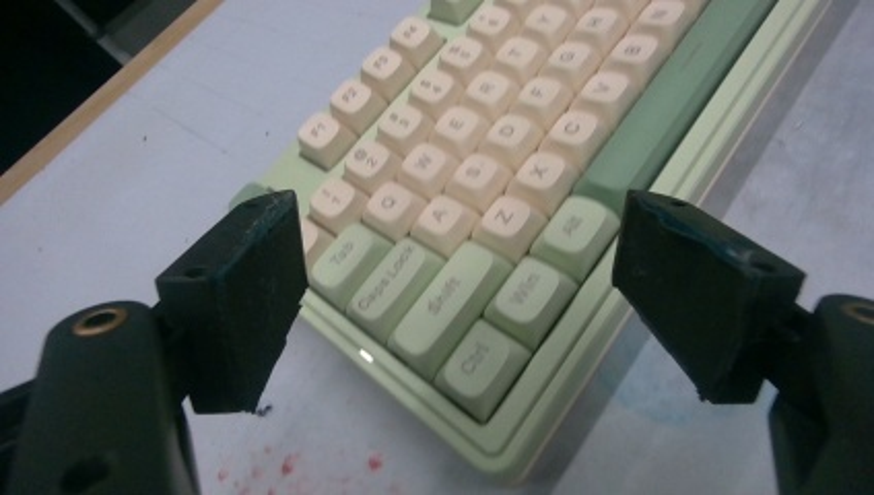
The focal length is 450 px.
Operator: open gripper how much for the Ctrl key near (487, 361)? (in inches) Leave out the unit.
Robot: 0.7
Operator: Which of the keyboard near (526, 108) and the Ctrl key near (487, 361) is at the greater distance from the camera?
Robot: keyboard
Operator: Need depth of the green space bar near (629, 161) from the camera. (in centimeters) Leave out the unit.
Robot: 13.2
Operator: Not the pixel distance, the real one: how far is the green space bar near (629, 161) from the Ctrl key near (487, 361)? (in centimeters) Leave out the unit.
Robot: 7.2
